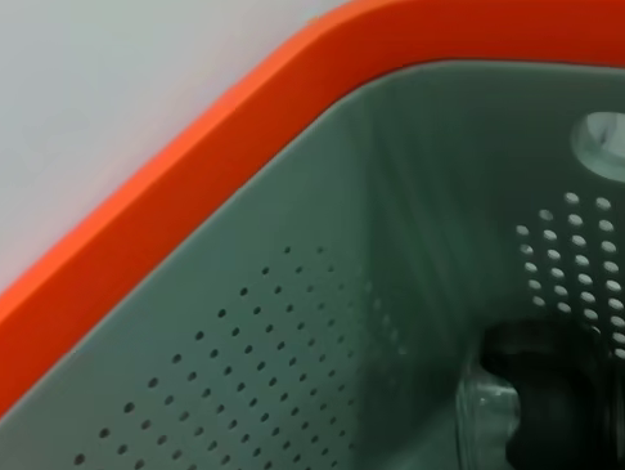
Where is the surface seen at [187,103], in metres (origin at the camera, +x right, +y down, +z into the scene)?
(-0.037, -0.038, 0.231)

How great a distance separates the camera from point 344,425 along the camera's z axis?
30.6 cm

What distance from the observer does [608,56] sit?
208 millimetres

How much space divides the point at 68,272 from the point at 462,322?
16.7 centimetres

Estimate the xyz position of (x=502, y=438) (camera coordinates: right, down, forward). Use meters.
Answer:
(0.066, 0.071, 0.273)

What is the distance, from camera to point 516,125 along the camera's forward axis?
0.243 metres

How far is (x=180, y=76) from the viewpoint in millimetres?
227

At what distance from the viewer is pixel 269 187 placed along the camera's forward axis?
0.245 m

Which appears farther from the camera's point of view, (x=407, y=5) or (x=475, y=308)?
(x=475, y=308)

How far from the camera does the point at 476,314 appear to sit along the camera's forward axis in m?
0.312

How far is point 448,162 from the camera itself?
265 millimetres

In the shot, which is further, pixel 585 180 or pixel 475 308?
pixel 475 308

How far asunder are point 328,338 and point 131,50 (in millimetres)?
126

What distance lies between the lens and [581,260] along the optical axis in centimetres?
27.2

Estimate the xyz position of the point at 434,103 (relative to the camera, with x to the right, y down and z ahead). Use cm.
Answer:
(3.9, -4.2, 25.0)

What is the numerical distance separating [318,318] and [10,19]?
14.1 centimetres

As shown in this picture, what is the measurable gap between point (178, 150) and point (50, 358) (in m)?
0.068

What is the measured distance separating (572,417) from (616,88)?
0.114 meters

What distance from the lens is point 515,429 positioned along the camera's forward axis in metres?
0.270

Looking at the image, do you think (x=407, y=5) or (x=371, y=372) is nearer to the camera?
(x=407, y=5)

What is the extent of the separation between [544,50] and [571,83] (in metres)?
0.012
